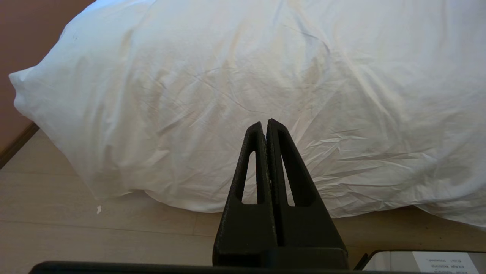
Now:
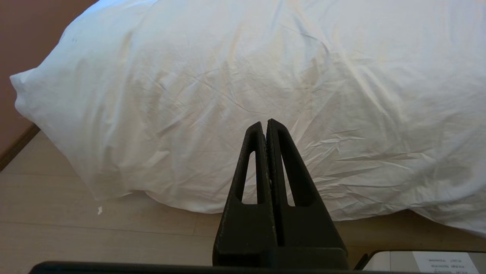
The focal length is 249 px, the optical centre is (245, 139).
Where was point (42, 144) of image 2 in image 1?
[41, 142]
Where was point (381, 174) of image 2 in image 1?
[381, 174]
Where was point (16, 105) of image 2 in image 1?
[16, 104]
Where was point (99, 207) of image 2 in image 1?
[98, 206]
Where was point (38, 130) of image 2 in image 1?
[38, 128]
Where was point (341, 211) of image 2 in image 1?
[341, 209]
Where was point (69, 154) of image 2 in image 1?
[68, 153]
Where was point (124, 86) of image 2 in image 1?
[124, 84]
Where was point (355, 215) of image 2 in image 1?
[356, 215]
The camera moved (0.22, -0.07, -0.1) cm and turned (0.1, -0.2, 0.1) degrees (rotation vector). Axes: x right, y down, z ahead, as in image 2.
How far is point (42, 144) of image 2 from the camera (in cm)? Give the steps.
Match in image 1: (41, 142)
Lens distortion: small
Without the rotation = (41, 142) rotated by (-0.1, 0.2, -0.1) degrees = (42, 143)
Shift in y = 143 − 144 = -1 px, too small to triangulate
Depth by eye ≈ 107.8 cm
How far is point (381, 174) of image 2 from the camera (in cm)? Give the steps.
Match in image 1: (381, 174)
Lens distortion: small
Without the rotation = (381, 174) rotated by (-0.1, 0.2, -0.1) degrees = (382, 174)
Shift in x = 382 − 381 = 1 px, too small to triangulate
Depth by eye ≈ 46.3 cm
